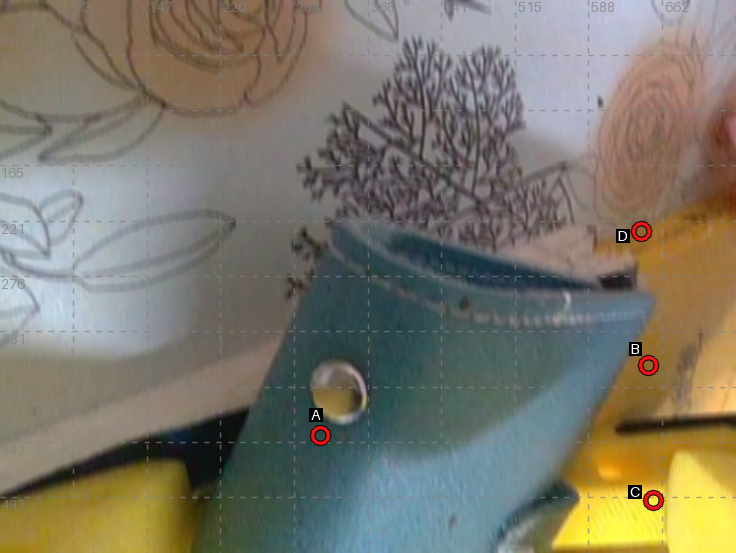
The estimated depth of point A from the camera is 3.3in.
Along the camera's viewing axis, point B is 6.6in out.
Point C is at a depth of 5.5in.
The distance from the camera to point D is 6.5in.
